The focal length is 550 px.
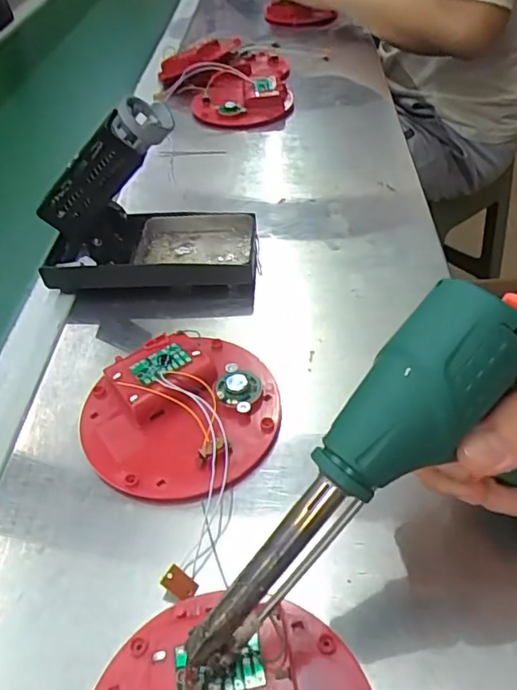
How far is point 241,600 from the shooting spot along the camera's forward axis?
200 mm

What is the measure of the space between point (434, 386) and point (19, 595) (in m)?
0.23

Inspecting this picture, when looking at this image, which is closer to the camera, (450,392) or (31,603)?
(450,392)

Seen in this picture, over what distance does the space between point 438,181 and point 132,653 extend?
0.93m

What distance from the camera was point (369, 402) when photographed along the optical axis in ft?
0.65

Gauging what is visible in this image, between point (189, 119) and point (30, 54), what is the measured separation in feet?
4.03

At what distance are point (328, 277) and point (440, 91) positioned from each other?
66.4 centimetres

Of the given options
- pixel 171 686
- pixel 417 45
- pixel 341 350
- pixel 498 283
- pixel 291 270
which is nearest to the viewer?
pixel 171 686

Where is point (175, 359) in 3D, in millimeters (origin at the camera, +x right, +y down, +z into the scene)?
(-53, 10, 354)

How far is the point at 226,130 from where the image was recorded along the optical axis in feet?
2.19

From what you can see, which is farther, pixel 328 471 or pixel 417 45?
pixel 417 45

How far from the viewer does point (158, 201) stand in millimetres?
618

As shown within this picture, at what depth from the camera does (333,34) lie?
3.114 feet

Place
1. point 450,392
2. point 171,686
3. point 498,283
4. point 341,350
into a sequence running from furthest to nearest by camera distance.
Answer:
point 498,283 → point 341,350 → point 171,686 → point 450,392

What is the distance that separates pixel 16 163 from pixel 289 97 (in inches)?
54.40

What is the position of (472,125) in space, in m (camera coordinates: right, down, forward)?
(0.360, -0.370, 0.927)

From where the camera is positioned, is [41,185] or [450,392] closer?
[450,392]

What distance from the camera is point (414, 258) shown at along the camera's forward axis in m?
0.47

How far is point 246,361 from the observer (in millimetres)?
376

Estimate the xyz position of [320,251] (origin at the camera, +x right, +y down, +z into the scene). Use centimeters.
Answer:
(5.2, -7.9, 46.6)

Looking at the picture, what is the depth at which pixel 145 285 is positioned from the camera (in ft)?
1.44

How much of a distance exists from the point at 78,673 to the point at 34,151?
6.022 ft

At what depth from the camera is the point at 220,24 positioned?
4.470 ft
